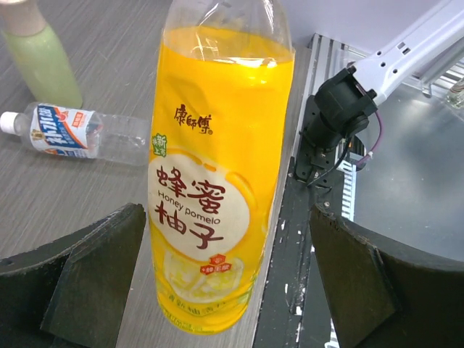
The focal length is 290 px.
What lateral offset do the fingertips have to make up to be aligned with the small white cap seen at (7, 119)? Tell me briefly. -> Something like 0.299m to the left.
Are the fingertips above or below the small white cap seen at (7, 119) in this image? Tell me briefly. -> The fingertips appear below the small white cap seen at (7, 119) in the image.
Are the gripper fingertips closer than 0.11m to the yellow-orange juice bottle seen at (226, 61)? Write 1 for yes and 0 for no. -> 1
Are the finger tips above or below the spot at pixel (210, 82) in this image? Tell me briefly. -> The finger tips appear below the spot at pixel (210, 82) in the image.
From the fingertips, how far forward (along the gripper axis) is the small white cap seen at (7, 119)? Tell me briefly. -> It's 0.222m.
